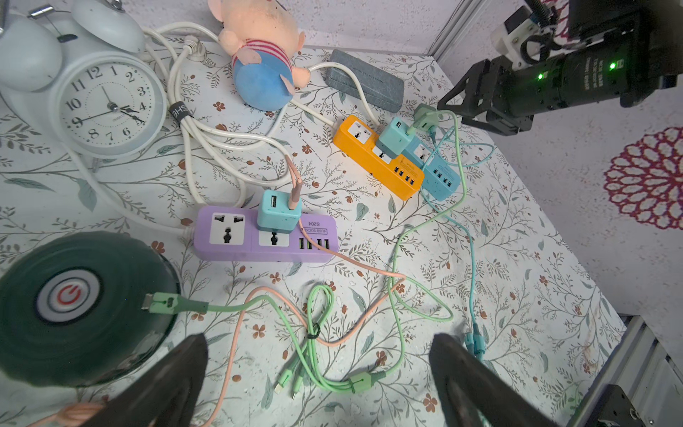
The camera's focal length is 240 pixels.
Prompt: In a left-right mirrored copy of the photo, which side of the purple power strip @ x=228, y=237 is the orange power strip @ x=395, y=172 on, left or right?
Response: left

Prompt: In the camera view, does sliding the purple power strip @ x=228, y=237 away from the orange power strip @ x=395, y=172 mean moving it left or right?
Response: left

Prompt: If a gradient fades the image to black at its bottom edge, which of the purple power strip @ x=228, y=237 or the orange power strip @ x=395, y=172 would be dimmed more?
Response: the purple power strip

